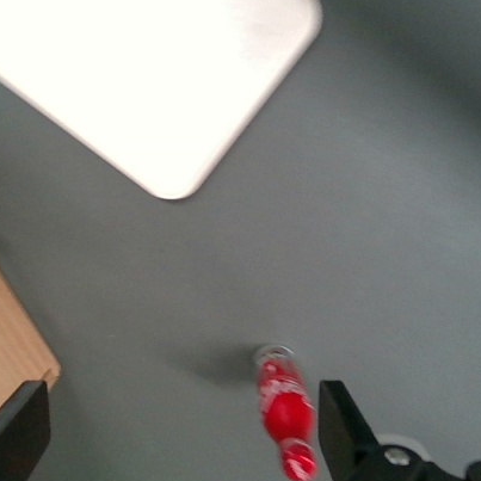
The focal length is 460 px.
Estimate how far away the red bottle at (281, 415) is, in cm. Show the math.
Real span ≈ 5.2 cm
Edges: (262, 423), (311, 404)
Apparent span = √((311 − 262)² + (423 − 404)²) = 53 px
Distance from the camera = focal length × real span / apparent span = 460 × 5.2 / 53 = 45.1 cm
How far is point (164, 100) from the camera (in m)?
0.51
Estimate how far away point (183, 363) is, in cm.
57.5
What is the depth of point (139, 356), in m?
0.57
